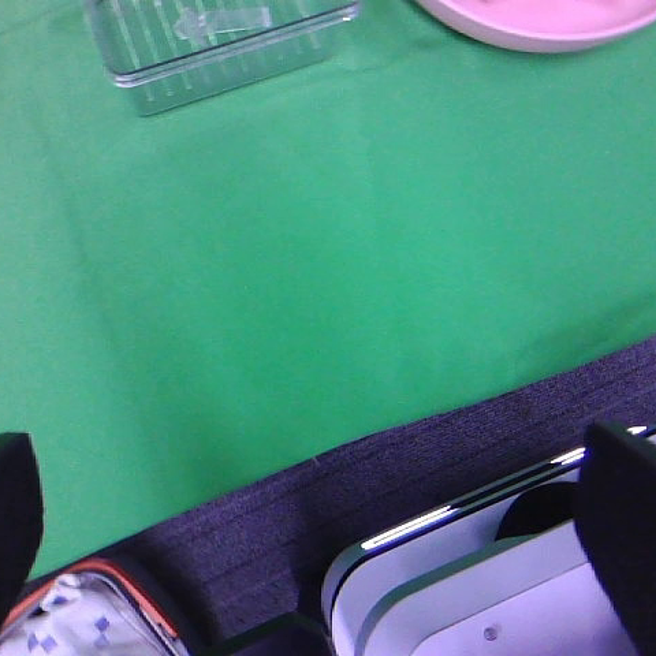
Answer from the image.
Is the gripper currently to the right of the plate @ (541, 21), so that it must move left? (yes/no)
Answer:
no
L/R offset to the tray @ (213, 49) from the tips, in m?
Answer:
left: 0.043 metres
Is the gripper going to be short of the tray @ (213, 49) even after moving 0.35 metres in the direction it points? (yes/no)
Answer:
no
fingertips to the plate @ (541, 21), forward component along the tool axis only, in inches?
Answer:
12.6 inches
